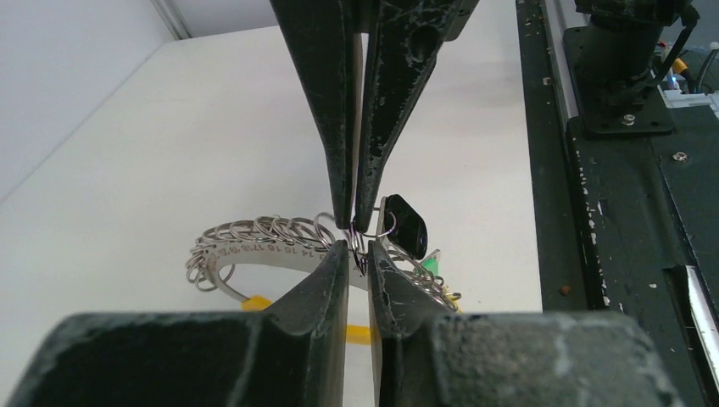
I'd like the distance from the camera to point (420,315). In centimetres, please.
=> 7.5
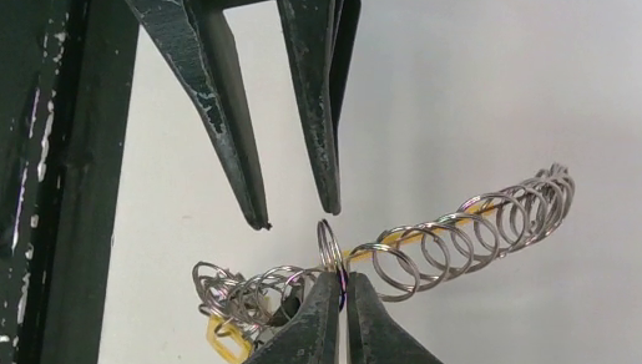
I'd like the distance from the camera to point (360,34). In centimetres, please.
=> 37.2
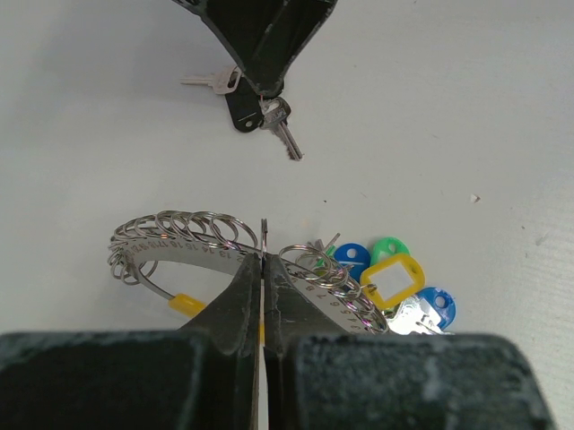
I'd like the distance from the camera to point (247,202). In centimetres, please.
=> 25.3
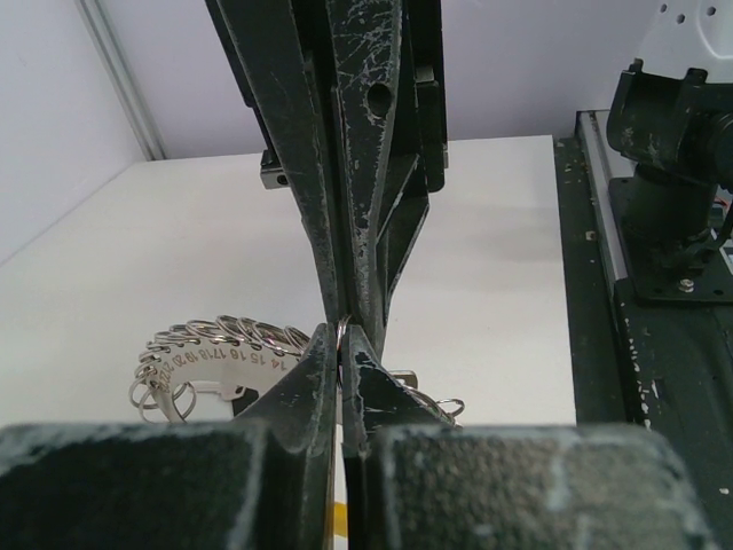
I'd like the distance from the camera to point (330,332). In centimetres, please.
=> 13.6
